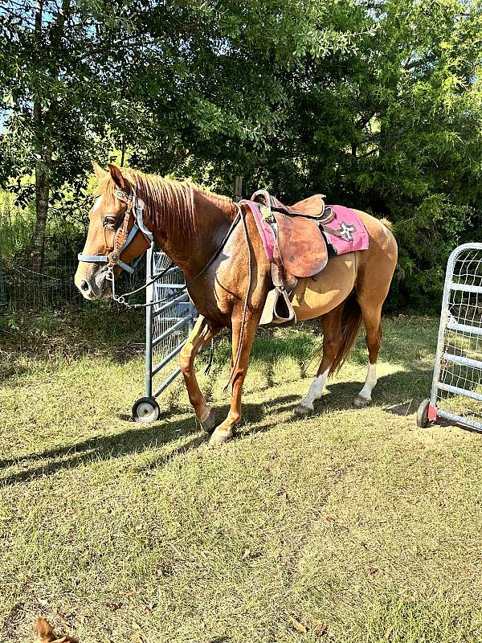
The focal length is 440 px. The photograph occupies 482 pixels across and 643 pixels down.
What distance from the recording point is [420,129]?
22.8 feet

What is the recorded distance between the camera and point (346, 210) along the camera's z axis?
411cm

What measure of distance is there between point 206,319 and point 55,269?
3286 millimetres

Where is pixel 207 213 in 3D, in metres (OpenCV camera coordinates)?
(-0.24, -0.78, 3.17)

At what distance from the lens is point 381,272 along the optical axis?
13.8 ft

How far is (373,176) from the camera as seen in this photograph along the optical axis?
283 inches

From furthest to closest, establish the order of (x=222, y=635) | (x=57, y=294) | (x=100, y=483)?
(x=57, y=294) → (x=100, y=483) → (x=222, y=635)

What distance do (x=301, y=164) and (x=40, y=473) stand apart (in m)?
6.42

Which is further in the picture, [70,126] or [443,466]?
[70,126]

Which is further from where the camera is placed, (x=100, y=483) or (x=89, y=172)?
(x=89, y=172)

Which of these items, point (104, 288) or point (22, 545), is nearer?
point (22, 545)

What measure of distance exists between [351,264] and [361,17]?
4771 millimetres

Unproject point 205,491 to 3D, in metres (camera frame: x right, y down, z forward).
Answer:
(-0.23, 1.08, 2.79)

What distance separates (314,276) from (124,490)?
2.15 m

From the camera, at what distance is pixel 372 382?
441cm

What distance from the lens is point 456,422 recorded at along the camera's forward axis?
153 inches

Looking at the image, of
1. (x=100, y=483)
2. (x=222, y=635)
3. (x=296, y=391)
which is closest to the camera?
(x=222, y=635)

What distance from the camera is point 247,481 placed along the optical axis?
9.58 feet

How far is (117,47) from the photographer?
4.97 metres

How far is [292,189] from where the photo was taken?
7586 millimetres

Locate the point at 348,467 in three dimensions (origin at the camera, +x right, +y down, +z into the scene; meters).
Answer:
(0.78, 1.06, 3.19)

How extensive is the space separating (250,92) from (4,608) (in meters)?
5.31

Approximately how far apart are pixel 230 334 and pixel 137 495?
3764mm
